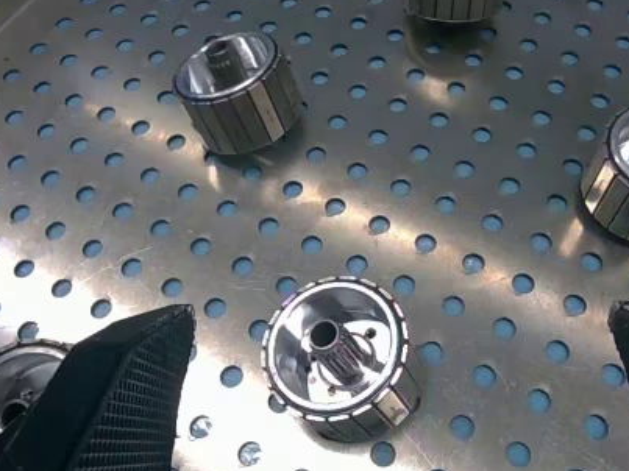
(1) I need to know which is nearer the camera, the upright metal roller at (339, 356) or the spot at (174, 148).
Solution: the upright metal roller at (339, 356)
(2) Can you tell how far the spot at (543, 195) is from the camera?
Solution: about 20 centimetres
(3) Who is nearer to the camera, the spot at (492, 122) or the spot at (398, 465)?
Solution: the spot at (398, 465)
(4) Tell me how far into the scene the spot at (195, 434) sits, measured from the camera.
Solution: about 17 centimetres
